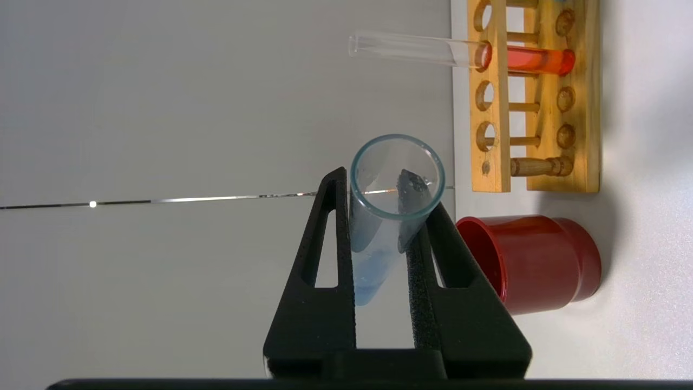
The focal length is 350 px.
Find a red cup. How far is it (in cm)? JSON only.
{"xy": [535, 252], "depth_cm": 25.7}
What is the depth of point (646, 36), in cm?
22.9
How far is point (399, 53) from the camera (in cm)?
23.6
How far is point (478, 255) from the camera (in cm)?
32.0
